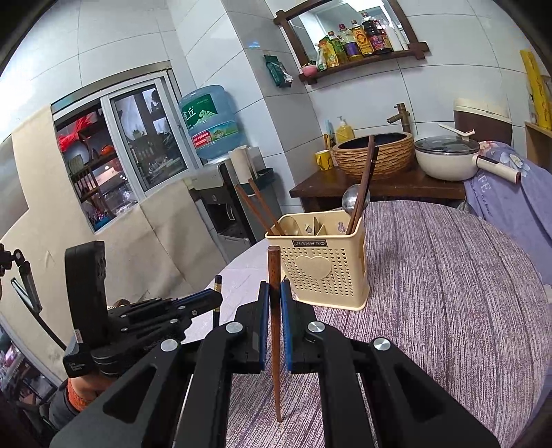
The actual distance between pixel (410,185) and pixel (174,95) is close to 1355 mm.
The range from the camera to pixel (144,159) is 1009 mm.
Along the camera's viewing axis, pixel (252,79) is 836 mm out.
The camera is separated from pixel (399,346) by 232 mm.
The segment joining pixel (144,159) and pixel (136,143) has a length of 117 mm.
